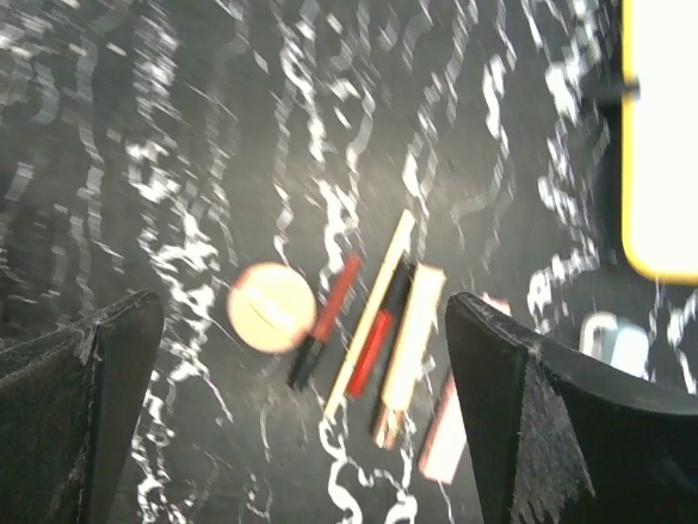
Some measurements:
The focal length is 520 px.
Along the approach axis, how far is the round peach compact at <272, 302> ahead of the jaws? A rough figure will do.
Roughly 11 cm ahead of the tips.

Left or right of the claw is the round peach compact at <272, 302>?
Left.

